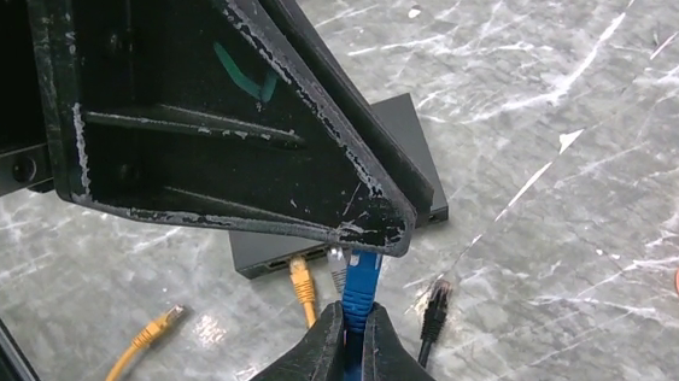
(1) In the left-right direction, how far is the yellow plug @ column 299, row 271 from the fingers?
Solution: 4.7 cm left
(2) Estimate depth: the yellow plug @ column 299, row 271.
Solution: ~34.0 cm
